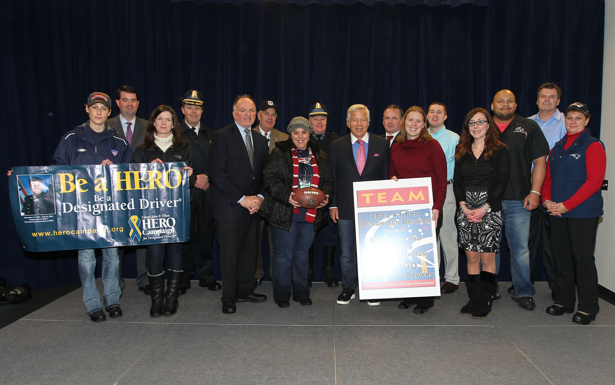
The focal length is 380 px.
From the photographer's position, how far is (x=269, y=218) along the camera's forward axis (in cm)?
329

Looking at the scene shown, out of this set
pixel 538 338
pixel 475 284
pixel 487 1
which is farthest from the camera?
pixel 487 1

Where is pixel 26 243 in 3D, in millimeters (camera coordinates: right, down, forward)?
(-2141, 390, 2885)

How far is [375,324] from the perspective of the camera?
2.99 m

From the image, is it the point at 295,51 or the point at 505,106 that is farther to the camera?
the point at 295,51

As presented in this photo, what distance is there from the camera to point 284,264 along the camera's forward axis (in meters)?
3.38

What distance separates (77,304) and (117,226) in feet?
3.65

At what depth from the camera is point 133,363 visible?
7.89 feet

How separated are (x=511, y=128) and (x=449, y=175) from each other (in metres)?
0.66

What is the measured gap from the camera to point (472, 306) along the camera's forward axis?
10.5 ft

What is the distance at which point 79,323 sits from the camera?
3.07 m

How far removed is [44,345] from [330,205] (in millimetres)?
2393

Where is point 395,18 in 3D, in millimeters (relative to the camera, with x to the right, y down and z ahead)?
(1008, -1981, 4316)

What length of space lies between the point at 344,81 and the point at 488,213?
224 centimetres

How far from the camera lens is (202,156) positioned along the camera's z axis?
151 inches

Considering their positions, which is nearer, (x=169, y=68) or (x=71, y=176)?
(x=71, y=176)

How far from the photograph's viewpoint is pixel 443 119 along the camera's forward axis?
377cm

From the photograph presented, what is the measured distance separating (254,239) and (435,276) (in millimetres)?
1595

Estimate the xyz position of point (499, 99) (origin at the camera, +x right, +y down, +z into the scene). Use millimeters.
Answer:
(1721, -837, 3402)

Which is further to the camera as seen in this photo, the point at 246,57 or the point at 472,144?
the point at 246,57

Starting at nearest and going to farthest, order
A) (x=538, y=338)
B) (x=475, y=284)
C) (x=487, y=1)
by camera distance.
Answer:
1. (x=538, y=338)
2. (x=475, y=284)
3. (x=487, y=1)

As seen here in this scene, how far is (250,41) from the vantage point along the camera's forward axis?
4.41m

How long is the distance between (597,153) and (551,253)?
1.00 m
